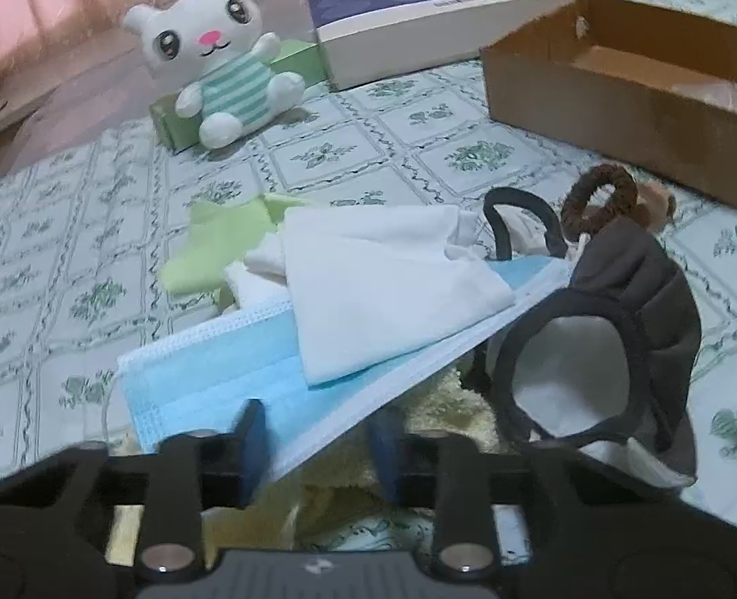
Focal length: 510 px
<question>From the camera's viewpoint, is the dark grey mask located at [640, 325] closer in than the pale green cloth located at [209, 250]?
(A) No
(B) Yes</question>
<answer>B</answer>
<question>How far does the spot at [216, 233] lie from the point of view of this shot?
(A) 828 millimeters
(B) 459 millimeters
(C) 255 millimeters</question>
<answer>C</answer>
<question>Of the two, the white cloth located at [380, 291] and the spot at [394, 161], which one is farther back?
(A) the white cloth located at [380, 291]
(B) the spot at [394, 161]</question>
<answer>B</answer>
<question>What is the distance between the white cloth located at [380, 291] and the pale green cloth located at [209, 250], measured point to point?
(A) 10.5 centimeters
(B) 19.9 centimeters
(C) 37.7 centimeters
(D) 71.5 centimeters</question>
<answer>A</answer>
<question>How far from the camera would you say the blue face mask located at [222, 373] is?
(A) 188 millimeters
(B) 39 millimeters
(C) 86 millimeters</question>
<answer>A</answer>
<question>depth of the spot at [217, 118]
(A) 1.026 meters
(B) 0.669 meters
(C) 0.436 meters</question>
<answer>C</answer>
